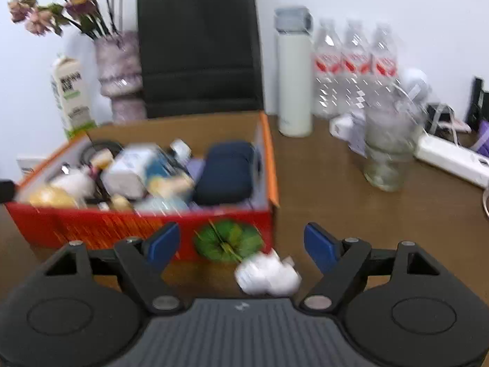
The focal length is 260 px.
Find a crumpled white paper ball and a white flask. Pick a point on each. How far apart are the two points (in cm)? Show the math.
Crumpled white paper ball: pixel (266, 273), depth ≈ 18.7 cm
White flask: pixel (294, 74), depth ≈ 41.7 cm
Gap in the image plane ≈ 24.7 cm
Depth gap = 41.7 - 18.7 = 23.0 cm
Straight-line distance = √(gap in the image plane² + depth gap²) = √(24.7² + 23.0²) = 33.8 cm
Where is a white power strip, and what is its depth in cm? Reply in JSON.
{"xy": [455, 159], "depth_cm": 30.4}
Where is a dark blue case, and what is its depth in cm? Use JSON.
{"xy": [225, 171], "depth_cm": 30.7}
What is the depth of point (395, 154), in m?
0.28
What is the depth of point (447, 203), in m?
0.26
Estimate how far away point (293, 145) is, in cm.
43.8
